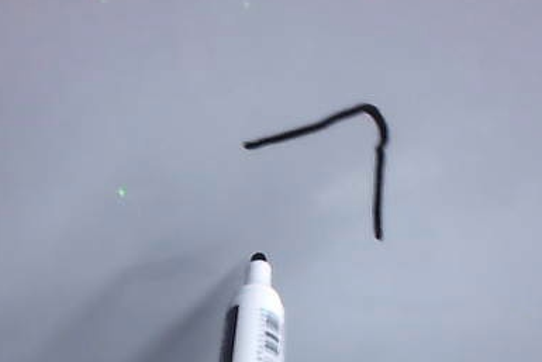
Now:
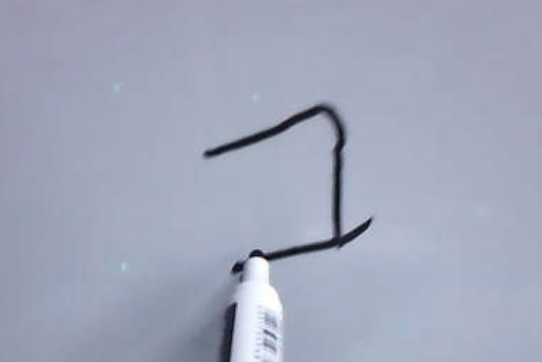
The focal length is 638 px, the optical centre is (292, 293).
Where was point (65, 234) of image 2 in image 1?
[100, 216]
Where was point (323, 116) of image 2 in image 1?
[366, 115]
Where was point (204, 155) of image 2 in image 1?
[243, 147]
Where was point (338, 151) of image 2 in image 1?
[380, 149]
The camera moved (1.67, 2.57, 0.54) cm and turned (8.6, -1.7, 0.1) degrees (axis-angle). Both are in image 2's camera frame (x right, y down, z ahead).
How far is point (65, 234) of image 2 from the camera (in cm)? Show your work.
In image 1: (100, 216)
Lens distortion: small
With the camera's turn undone = (100, 216) rotated by (-8.6, 1.7, -0.1) degrees = (122, 313)
Parallax in y = 313 - 234 = 79 px
Pixels from centre = 313 - 293 = 20 px
Depth = (focal length * move down - pixels from centre * move ahead) / parallax = (638 * 2.57 - 20 * 0.54) / 79 = (1639.66 - 10.8) / 79 = 1628.86 / 79 = 20.6 cm
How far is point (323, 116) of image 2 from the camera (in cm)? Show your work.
In image 1: (366, 115)
Lens distortion: small
With the camera's turn undone = (366, 115) rotated by (-8.6, 1.7, -0.1) degrees = (383, 214)
Parallax in y = 214 - 116 = 98 px
Pixels from centre = 214 - 293 = -79 px
Depth = (focal length * move down - pixels from centre * move ahead) / parallax = (638 * 2.57 - (-79) * 0.54) / 98 = (1639.66 - (-42.66)) / 98 = 1682.32 / 98 = 17.2 cm
